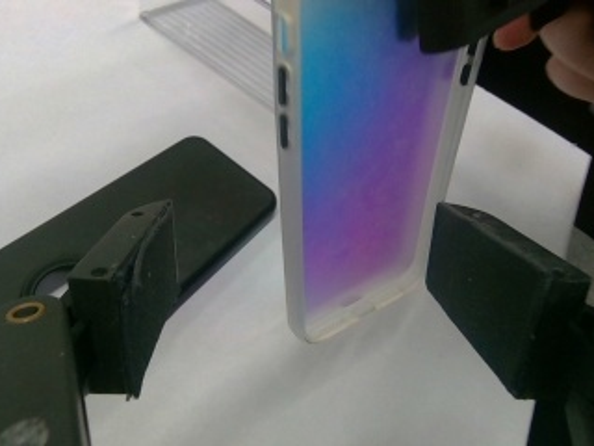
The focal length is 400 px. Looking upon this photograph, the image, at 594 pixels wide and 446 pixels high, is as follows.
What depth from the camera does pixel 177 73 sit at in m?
0.312

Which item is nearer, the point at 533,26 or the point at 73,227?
the point at 533,26

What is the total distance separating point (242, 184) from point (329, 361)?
0.117 metres

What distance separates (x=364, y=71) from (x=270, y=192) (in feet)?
0.478

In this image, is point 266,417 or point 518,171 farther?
point 518,171

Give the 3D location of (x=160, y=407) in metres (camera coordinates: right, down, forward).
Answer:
(-0.061, 0.082, 0.174)

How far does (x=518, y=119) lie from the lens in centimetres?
44.5

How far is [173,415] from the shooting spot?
17.4 cm

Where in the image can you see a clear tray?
(210, 30)

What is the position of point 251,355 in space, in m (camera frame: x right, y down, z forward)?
(-0.023, 0.067, 0.202)

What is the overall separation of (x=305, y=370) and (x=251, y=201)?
103 millimetres

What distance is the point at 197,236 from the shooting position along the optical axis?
0.722 feet

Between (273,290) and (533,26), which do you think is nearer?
(533,26)

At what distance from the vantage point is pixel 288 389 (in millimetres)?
199

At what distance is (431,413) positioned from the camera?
0.218 m

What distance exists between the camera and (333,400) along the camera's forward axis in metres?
0.204

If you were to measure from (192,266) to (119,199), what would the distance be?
57 mm

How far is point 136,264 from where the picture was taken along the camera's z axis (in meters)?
0.078
